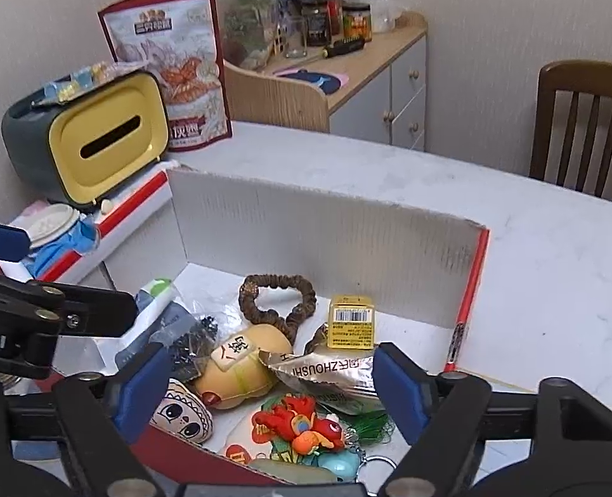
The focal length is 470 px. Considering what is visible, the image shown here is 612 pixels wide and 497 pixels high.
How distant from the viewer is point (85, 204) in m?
0.530

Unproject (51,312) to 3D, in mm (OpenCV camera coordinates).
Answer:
(-78, 20, 132)

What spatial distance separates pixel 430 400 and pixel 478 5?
3.728ft

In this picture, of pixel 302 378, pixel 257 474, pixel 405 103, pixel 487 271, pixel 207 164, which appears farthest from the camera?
pixel 405 103

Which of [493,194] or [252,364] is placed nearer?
[252,364]

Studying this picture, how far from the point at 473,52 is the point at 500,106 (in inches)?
5.97

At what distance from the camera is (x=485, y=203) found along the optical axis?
509mm

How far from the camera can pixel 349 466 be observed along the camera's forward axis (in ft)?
0.902

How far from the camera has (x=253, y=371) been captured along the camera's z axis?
12.33 inches

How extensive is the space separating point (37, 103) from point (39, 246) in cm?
18.2

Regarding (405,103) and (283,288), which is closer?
(283,288)

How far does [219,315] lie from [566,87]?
2.967ft

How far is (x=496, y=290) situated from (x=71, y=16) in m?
0.690

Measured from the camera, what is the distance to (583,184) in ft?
3.281

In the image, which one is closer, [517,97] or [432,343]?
[432,343]

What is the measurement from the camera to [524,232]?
1.529ft

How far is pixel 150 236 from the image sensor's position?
400 mm

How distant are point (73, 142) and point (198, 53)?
0.208 metres

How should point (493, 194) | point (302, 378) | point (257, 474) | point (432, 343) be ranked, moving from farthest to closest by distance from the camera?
point (493, 194) → point (432, 343) → point (302, 378) → point (257, 474)

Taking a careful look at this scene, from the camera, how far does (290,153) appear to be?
0.632 m

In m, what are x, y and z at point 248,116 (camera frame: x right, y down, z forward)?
(-0.089, -0.209, 0.727)

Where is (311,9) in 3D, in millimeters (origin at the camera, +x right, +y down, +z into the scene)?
(17, -502, 911)

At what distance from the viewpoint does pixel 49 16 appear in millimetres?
570
